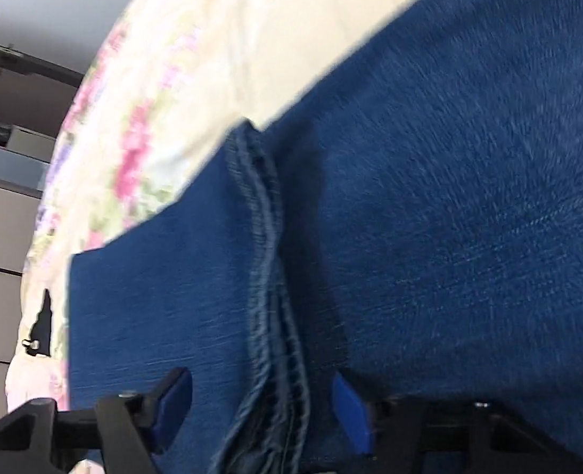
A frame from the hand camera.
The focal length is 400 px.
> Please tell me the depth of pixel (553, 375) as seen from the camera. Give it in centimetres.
9.6 cm
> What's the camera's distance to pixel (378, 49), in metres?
0.182 m
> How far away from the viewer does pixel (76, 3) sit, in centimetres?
171.9 cm
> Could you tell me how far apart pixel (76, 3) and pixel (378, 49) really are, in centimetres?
232.5 cm
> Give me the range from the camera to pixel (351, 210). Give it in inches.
6.8 in
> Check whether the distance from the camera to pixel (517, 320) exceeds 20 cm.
no
